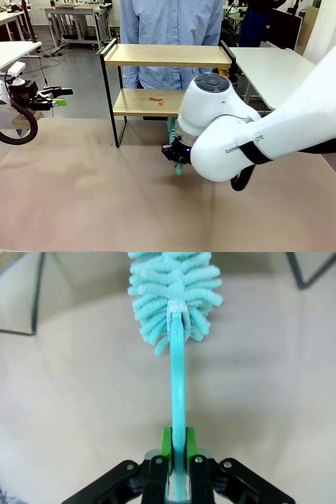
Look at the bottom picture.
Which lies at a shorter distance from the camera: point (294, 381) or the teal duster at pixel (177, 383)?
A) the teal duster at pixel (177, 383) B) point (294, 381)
A) the teal duster at pixel (177, 383)

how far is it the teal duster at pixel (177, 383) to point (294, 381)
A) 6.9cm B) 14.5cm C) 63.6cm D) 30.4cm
B) 14.5cm

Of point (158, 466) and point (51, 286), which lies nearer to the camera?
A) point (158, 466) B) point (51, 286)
A) point (158, 466)

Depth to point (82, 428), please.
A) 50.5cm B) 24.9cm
B) 24.9cm

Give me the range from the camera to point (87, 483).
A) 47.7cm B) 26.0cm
B) 26.0cm

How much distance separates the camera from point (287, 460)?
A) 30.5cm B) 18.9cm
B) 18.9cm

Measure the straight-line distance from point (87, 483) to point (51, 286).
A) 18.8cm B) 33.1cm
B) 33.1cm

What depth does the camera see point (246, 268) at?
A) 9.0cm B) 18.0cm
B) 18.0cm

